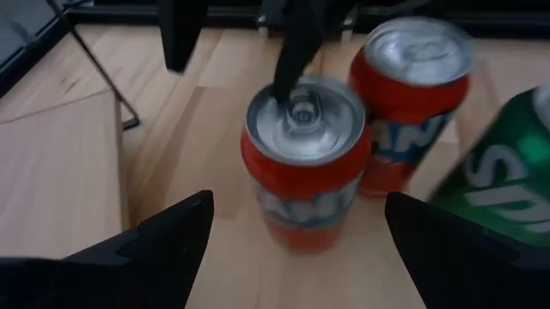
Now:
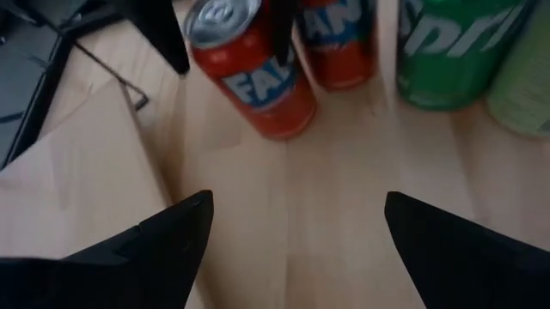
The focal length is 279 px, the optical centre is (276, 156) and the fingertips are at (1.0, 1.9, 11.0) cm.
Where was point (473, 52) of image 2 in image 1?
[547, 234]
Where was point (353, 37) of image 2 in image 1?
[407, 158]
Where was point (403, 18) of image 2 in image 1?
[482, 169]
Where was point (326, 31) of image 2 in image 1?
[388, 146]
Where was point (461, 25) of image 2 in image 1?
out of view
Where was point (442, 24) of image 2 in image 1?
[536, 200]
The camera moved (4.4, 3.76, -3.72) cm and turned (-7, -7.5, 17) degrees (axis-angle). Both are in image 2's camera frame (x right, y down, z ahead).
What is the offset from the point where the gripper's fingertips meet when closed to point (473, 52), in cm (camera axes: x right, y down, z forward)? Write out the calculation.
Match in image 1: (547, 234)
Lens distortion: small
Corrected for the turn = (547, 234) rotated by (7, 7.5, -17) degrees = (633, 108)
Parallax in x = 633 - 473 = 160 px
Pixels from centre = 633 - 276 = 357 px
Depth = (focal length × move right - pixels from centre × move ahead) / parallax = (279 × 4.4 - 357 × (-3.72)) / 160 = (1227.6 - (-1328.04)) / 160 = 2555.64 / 160 = 16.0 cm
Right of the camera ≈ 11.4 cm
Down from the camera ≈ -6.1 cm
From the fingertips = (right, down, depth) - fingertips = (11.4, -6.1, 16.0) - (1.0, 1.9, 11.0) = (10.4, -8.0, 5.0) cm
Would closing now pinch that exact spot? no
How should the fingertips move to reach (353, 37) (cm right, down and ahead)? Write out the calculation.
Match in image 1: (407, 158)
Lens distortion: small
Corrected for the turn = (407, 158) rotated by (7, 7.5, -17) degrees = (446, 75)
Parallax in x = 446 - 353 = 93 px
Pixels from centre = 446 - 276 = 170 px
Depth = (focal length × move right - pixels from centre × move ahead) / parallax = (279 × 4.4 - 170 × (-3.72)) / 93 = (1227.6 - (-632.4)) / 93 = 1860 / 93 = 20.0 cm
Right of the camera = (x - centre x) × depth / focal length = (353 - 276) × 20.0 / 279 = 5.5 cm
Down from the camera = (y - centre y) × depth / focal length = (37 - 156) × 20.0 / 279 = -8.5 cm
From the fingertips = (right, down, depth) - fingertips = (5.5, -8.5, 20.0) - (1.0, 1.9, 11.0) = (4.5, -10.4, 9.0) cm
Would closing now pinch that exact spot? no
